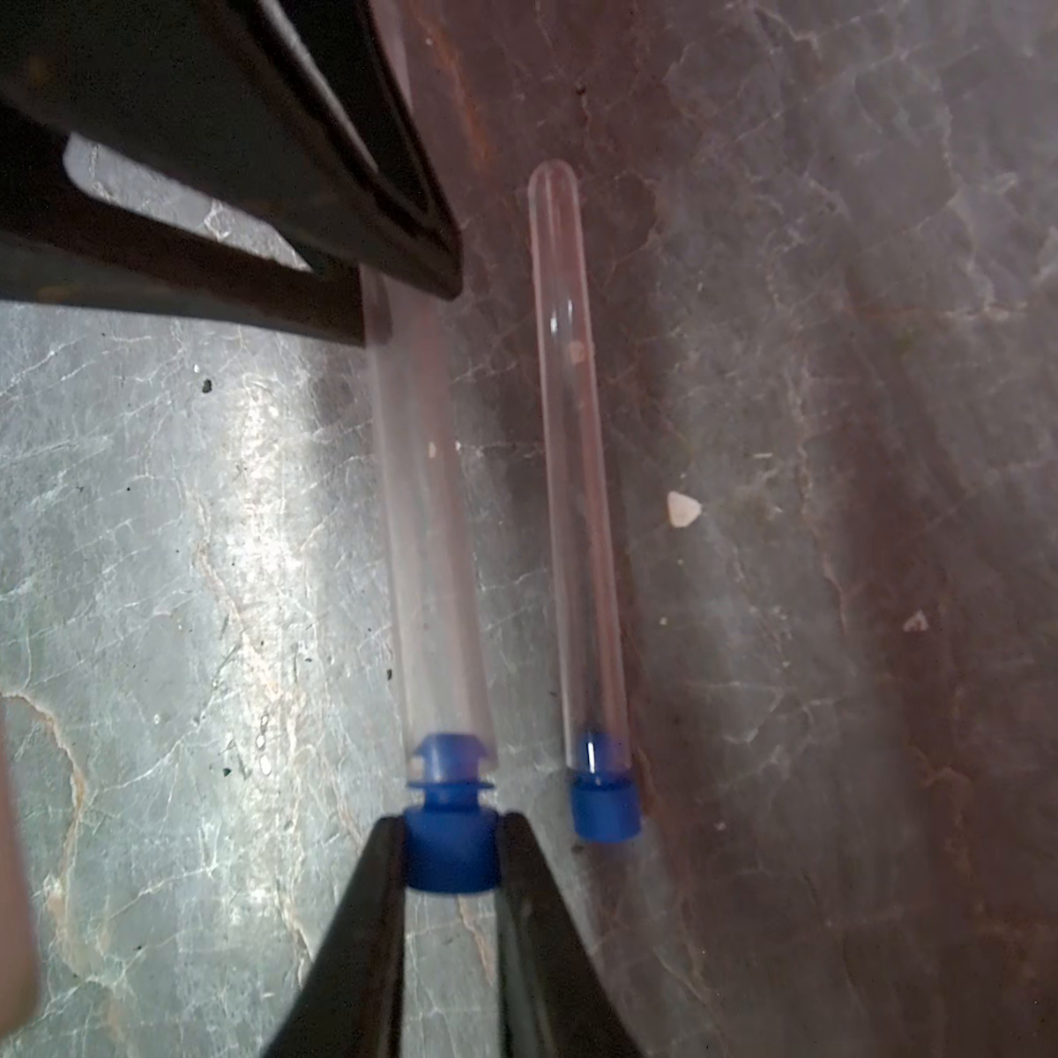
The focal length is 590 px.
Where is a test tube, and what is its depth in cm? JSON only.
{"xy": [584, 567], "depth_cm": 15.8}
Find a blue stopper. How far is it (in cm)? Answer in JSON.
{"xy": [448, 824], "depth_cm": 9.0}
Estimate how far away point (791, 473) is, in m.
0.15
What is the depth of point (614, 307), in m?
0.17
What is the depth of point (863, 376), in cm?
15.5
